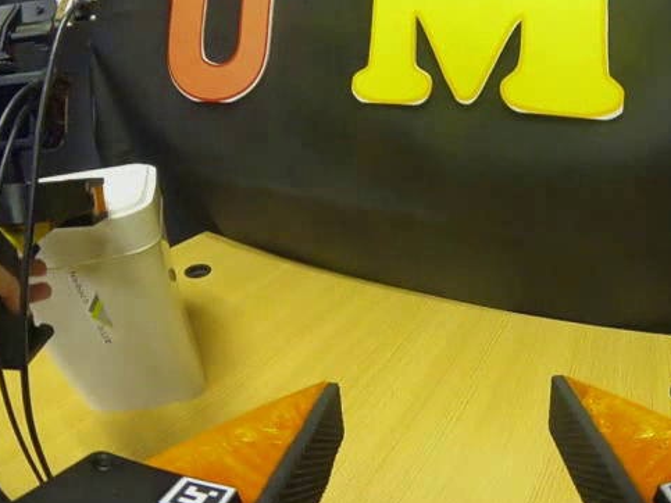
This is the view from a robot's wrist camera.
Of the wooden desk near column 446, row 399 and the surface at column 550, row 484, which sits deeper in the scene?
The wooden desk near column 446, row 399
Please identify which of the surface at column 129, row 114 and the surface at column 379, row 359 is nearest the camera.
The surface at column 379, row 359
From the camera, how far is the surface at column 577, row 89 in meters?
0.401 m
Quick one: depth of the surface at column 663, row 399 in meters?
0.414 m
